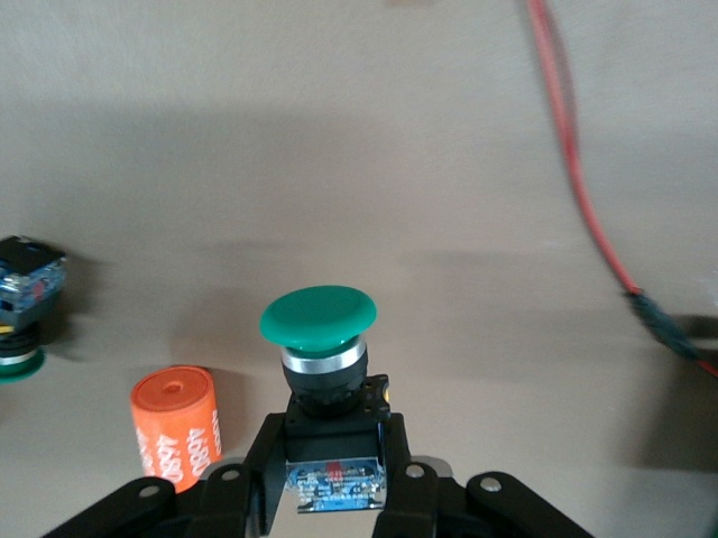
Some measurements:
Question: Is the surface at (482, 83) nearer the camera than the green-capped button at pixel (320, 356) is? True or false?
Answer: False

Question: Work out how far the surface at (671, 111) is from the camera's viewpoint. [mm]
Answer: 207 millimetres

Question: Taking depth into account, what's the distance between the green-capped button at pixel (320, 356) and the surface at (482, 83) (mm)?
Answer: 154 millimetres

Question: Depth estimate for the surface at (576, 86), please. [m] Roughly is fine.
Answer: 0.20 metres

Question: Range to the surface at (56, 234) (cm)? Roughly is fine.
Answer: 25 centimetres

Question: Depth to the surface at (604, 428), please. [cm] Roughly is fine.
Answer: 28 centimetres

